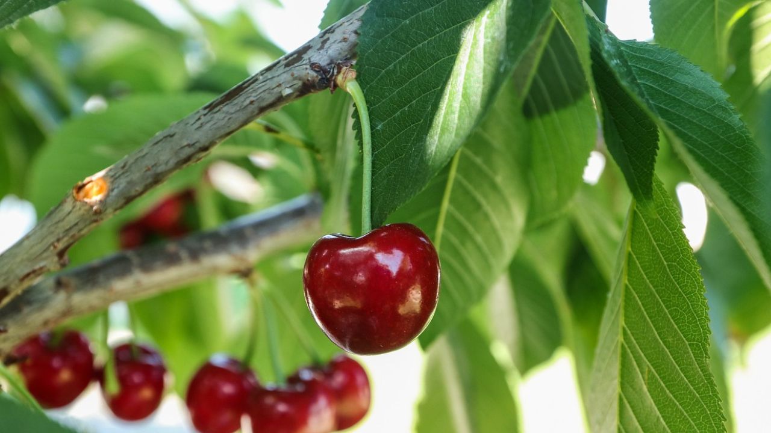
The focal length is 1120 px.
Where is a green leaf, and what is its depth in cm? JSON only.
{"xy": [475, 213], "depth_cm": 27.7}
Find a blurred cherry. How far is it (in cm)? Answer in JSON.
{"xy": [55, 367], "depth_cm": 31.0}
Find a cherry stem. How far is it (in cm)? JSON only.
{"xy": [367, 142], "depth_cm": 20.0}
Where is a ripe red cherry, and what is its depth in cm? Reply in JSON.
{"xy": [372, 287], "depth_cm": 20.3}
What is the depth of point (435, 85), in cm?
20.1
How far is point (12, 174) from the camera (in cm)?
39.3
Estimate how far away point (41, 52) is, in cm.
37.6
